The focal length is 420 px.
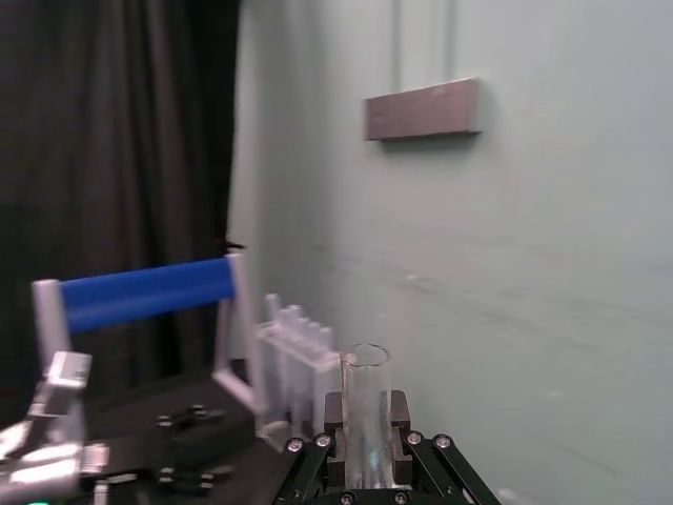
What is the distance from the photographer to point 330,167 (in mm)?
1088

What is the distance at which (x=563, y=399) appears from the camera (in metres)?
0.686

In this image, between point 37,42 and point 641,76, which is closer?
point 641,76

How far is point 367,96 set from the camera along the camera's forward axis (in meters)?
0.950

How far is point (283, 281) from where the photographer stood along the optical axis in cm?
135.4

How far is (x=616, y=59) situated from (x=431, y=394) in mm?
695

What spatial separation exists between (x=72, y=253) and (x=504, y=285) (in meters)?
1.054

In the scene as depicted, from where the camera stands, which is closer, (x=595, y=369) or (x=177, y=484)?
(x=177, y=484)

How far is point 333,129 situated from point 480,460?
0.828 m

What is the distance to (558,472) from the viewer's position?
70.9 centimetres

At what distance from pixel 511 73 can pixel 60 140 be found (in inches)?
40.70

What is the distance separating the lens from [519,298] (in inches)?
28.48

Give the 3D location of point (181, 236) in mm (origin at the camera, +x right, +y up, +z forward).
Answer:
(-367, 49, 969)

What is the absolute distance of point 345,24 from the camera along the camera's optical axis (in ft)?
3.190

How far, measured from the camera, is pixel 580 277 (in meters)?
0.640

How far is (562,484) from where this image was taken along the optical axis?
706 mm

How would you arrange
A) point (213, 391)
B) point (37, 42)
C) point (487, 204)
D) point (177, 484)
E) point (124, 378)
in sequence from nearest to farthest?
point (177, 484) < point (487, 204) < point (213, 391) < point (37, 42) < point (124, 378)

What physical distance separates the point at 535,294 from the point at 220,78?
0.977m

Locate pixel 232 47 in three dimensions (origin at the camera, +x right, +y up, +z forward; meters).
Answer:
(-0.292, 0.582, 1.144)

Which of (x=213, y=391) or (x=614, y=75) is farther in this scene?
(x=213, y=391)

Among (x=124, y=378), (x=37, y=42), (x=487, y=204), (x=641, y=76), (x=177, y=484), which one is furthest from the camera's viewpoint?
(x=124, y=378)

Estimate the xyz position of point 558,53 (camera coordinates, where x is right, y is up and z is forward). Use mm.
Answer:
(337, 311, 624)

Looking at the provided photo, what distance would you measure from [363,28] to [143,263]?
2.536 feet
